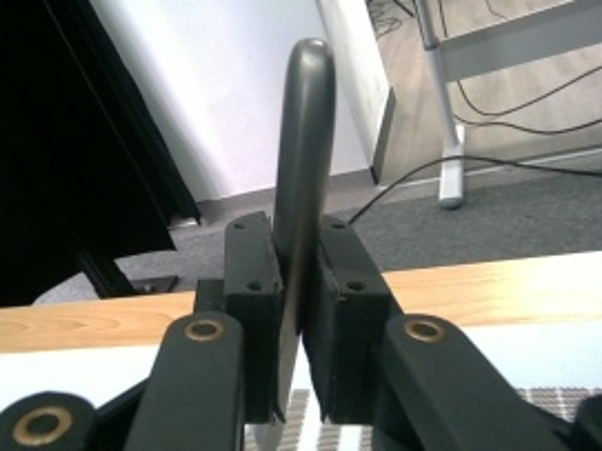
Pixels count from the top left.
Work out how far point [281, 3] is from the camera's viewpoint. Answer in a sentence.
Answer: Looking through the camera, point [281, 3] is about 5.0 feet away.
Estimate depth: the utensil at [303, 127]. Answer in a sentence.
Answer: Along the camera's viewing axis, the utensil at [303, 127] is 0.3 feet out.
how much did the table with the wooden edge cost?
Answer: there's no way to tell the table's price from this photo.
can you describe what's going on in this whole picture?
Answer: a black gripper is reaching out over a light table with a wooden edge, holding a smooth, dark grey metallic object with a rounded end. past the table there's grey carpet, a white wall or panel, a black curtain-like drape on the left, and a metal stand with some loose black cables on the right.
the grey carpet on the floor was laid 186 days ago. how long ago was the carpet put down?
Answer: 186 days ago
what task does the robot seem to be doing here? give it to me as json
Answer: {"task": "gripping a smooth metallic object with a rounded end above a table", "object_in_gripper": true}
